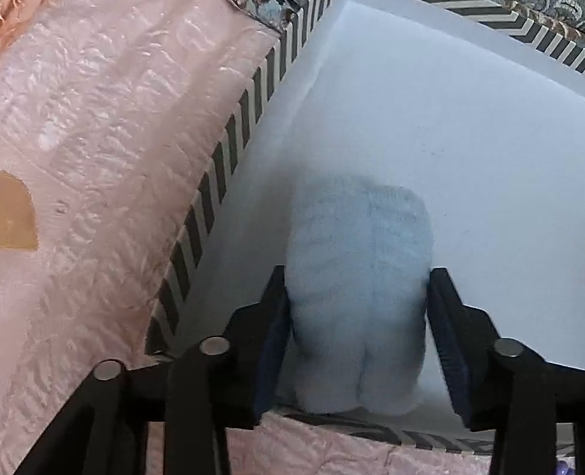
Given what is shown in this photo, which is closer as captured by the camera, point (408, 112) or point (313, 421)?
point (313, 421)

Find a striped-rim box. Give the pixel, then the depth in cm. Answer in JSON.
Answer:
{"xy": [238, 140], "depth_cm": 13.9}

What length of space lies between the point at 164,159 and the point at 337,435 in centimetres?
13.2

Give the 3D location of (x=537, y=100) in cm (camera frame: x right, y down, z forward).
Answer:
(14.9, -8.2, 18.0)

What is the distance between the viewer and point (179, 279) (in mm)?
120

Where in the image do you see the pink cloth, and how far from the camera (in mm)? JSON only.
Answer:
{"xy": [62, 68], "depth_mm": 182}

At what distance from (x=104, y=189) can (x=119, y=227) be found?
40 mm

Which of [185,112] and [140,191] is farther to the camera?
[185,112]

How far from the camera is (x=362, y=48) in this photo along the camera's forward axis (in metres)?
0.19

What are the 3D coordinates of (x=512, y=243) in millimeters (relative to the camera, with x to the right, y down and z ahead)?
(102, 5, 152)

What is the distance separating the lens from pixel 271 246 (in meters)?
0.15

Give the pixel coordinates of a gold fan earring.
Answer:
(0,218)

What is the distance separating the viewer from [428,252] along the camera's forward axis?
116 mm

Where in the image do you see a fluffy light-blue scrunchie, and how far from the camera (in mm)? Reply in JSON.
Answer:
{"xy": [360, 267], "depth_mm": 109}

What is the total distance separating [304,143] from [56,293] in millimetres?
136

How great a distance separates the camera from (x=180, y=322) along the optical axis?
123 millimetres

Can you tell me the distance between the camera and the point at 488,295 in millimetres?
145

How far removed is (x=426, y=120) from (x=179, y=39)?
0.15 metres

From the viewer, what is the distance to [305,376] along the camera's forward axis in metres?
0.10

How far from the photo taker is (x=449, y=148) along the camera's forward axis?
16.7 cm
